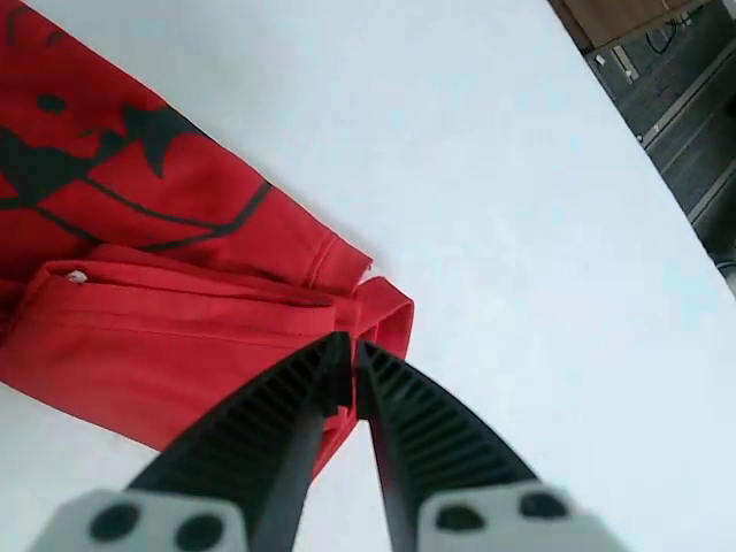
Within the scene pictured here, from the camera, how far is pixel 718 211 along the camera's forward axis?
138.5 cm

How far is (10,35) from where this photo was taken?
195 mm

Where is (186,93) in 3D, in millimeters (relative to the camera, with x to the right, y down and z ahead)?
(-82, -78, 221)

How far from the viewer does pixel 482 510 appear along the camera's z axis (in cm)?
7.6

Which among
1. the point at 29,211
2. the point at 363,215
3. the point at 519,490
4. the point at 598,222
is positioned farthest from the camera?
the point at 598,222

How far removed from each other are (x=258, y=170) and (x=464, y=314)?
4.91 inches

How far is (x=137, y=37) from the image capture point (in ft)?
0.703

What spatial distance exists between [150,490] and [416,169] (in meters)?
0.206

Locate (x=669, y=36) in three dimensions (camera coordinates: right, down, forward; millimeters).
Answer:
(746, -617, 1332)

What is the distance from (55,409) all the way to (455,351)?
179 millimetres

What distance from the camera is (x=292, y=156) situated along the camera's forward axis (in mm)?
237

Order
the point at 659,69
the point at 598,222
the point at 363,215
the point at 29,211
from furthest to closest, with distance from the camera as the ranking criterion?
the point at 659,69, the point at 598,222, the point at 363,215, the point at 29,211

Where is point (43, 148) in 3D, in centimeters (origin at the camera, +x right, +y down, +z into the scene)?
(-12.7, -4.8, 19.7)

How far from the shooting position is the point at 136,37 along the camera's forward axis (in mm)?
214

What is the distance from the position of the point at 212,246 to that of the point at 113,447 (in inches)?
3.59

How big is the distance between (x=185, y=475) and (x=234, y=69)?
191 millimetres

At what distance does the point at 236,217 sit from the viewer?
219mm

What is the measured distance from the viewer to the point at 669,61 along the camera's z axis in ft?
4.362

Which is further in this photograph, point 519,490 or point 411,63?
point 411,63

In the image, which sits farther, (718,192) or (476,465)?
(718,192)

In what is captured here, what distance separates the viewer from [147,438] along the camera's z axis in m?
0.211

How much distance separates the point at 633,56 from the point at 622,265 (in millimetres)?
1217

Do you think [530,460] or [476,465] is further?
[530,460]
